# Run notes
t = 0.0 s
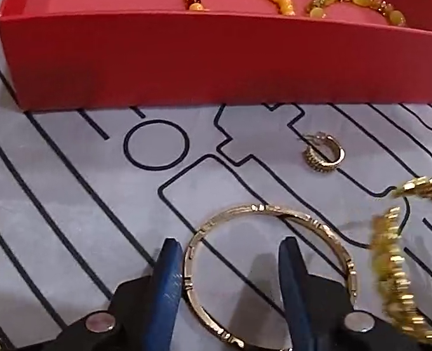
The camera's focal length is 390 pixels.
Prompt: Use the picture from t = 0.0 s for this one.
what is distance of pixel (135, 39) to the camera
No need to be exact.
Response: 13 centimeters.

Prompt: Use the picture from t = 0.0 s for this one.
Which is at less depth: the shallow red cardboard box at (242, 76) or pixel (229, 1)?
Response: The shallow red cardboard box at (242, 76) is closer to the camera.

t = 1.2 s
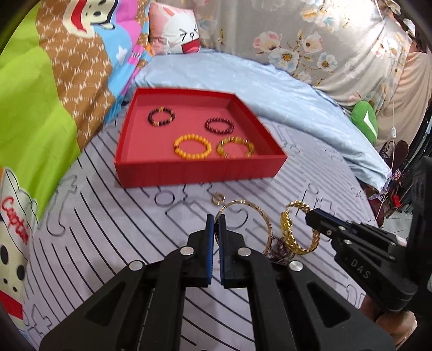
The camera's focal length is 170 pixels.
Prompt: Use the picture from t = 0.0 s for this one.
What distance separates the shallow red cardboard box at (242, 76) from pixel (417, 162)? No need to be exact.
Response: ~9 centimeters

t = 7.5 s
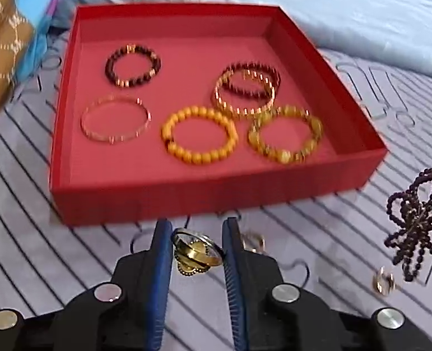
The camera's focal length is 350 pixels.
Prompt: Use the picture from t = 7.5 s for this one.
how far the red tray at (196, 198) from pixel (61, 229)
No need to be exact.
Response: Approximately 10 centimeters.

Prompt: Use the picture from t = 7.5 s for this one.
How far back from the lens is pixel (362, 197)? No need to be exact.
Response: Looks like 27 centimeters.

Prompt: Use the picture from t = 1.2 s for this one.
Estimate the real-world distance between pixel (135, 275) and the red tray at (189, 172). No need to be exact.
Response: About 16 centimeters, straight-line.

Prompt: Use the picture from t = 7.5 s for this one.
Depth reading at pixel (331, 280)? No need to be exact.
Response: The depth is 23 centimeters.

